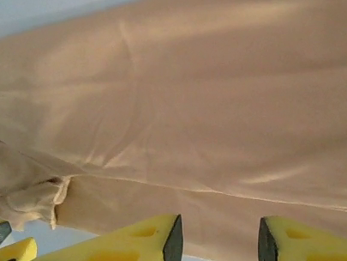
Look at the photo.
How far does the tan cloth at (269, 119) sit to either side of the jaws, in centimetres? right 2.8 cm
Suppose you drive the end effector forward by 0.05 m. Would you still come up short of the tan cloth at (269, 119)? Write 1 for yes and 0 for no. 1
